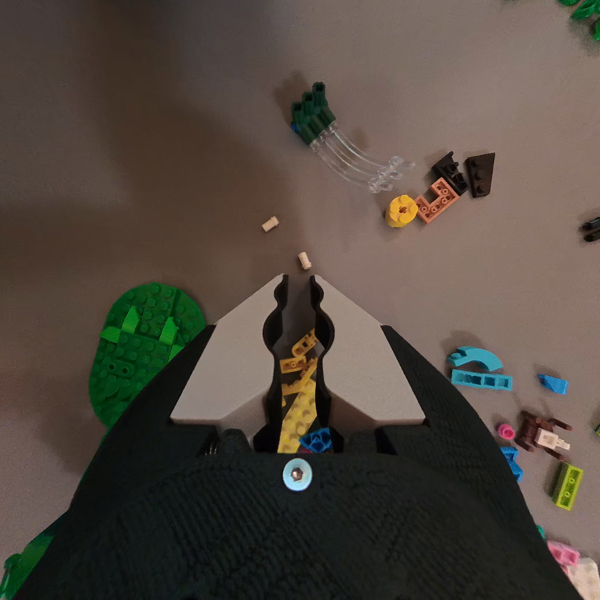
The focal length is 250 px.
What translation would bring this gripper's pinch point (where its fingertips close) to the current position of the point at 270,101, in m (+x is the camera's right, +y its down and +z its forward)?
(-0.019, -0.112, 0.006)

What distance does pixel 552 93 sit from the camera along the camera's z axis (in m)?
0.152

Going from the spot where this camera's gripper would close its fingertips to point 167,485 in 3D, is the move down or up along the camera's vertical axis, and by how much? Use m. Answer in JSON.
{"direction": "down", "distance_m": 0.049}

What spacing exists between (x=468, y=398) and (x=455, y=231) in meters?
0.101

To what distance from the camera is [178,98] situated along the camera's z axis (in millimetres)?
161

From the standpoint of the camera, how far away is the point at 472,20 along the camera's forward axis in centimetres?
15.5

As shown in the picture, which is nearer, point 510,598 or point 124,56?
point 510,598

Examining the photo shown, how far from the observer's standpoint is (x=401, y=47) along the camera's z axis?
0.156 meters

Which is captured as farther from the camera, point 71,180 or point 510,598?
point 71,180

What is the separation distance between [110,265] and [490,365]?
0.237m

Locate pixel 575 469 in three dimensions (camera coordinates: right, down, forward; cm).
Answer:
(15.4, 9.5, 14.1)

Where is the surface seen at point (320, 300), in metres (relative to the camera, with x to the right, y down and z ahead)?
(0.009, 0.000, 0.110)

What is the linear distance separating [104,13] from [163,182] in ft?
0.385

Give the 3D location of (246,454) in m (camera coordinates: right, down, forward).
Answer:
(-0.011, 0.033, 0.054)

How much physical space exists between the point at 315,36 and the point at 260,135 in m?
0.071

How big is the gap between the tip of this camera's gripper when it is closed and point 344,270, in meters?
0.028

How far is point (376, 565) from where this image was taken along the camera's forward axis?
4.0 centimetres

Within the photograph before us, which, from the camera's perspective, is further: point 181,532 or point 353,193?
point 353,193

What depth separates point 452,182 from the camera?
0.148m

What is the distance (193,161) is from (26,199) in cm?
11.2

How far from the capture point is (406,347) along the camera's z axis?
0.282 ft

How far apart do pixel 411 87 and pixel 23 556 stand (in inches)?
12.42

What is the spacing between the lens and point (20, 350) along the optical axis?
0.528 feet

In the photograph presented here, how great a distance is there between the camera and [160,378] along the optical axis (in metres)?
0.075

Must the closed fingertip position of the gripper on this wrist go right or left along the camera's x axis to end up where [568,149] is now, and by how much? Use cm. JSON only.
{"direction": "right", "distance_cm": 16.2}
